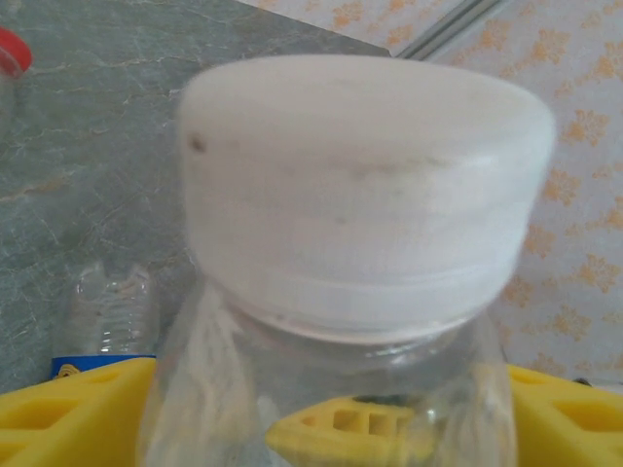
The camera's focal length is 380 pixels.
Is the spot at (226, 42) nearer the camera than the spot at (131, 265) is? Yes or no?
no
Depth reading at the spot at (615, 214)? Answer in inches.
21.6
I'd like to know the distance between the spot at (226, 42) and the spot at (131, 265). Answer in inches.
11.9
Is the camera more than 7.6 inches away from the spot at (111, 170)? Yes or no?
yes
